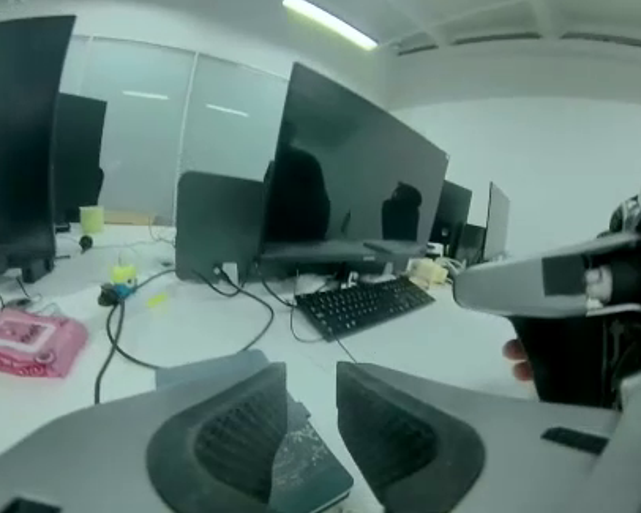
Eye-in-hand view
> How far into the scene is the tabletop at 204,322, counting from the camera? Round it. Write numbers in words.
Forty centimetres.
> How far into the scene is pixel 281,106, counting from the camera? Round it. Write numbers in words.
Two hundred ninety-one centimetres.
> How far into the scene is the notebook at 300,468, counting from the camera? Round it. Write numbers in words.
Eighteen centimetres.
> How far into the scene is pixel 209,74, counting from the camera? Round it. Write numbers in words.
Two hundred twenty-nine centimetres.
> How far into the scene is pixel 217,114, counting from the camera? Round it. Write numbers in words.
Two hundred fifty centimetres.
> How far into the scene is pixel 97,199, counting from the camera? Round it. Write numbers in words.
Sixty-nine centimetres.
